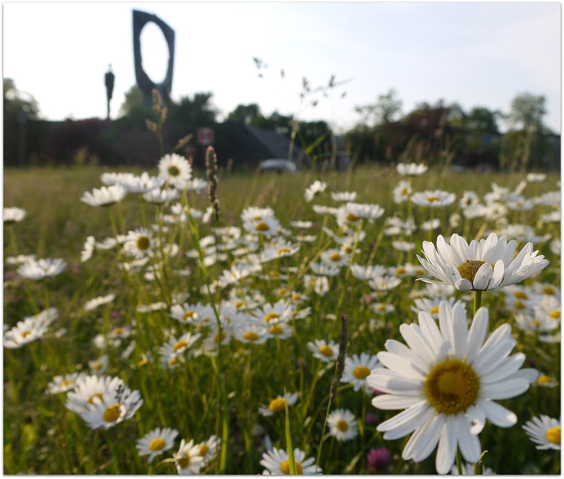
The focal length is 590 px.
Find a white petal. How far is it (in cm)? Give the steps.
Pixel: (447, 446)
Edges: (442, 473), (453, 415)
Span in the image = √((453 - 442)² + (473 - 415)²) = 59 px
Real span ≈ 1.8 cm
Depth = focal length · real span / span in the image = 590 · 1.8 / 59 = 18.0 cm
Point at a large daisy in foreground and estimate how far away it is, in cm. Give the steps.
Pixel: (448, 384)
Edges: (402, 457), (506, 324)
Span in the image = √((506 - 402)² + (457 - 324)²) = 169 px
Real span ≈ 5.4 cm
Depth = focal length · real span / span in the image = 590 · 5.4 / 169 = 18.9 cm
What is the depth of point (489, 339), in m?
0.189
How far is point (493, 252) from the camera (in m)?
0.210
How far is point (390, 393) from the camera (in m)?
0.191
